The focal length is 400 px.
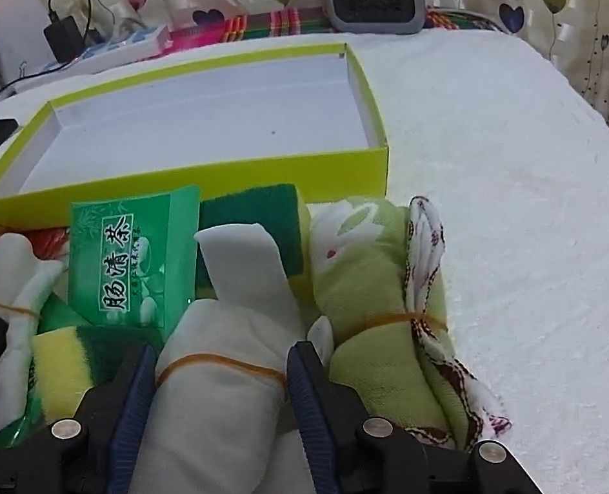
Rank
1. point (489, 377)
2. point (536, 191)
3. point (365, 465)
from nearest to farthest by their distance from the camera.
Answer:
point (365, 465), point (489, 377), point (536, 191)

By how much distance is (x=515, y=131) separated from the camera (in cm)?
26.0

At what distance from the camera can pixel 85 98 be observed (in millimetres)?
300

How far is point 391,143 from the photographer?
25.1 centimetres

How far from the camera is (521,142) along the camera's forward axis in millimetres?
251

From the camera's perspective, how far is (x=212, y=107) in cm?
30.0

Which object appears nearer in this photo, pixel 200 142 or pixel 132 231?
pixel 132 231

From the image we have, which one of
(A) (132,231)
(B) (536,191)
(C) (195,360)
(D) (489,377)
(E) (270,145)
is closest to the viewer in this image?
(C) (195,360)

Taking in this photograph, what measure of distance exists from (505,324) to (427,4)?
540 mm

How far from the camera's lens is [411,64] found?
0.327 meters

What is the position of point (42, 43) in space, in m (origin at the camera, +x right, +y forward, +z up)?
(-0.429, 0.508, 0.363)

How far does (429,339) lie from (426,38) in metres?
0.369

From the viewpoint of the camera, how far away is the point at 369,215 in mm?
151

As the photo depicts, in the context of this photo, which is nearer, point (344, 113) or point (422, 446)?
point (422, 446)

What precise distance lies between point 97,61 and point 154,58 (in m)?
0.105

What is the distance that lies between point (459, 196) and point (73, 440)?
0.216 metres

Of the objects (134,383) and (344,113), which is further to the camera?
(344,113)

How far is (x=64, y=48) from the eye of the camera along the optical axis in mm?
451

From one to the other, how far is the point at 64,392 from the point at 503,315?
0.594ft

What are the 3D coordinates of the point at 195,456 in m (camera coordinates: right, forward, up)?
(-0.025, 0.087, -0.053)

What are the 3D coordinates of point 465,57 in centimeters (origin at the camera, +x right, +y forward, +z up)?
(16.7, 33.7, 18.2)

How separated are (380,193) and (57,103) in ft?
0.992

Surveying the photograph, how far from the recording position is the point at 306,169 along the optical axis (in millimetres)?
197
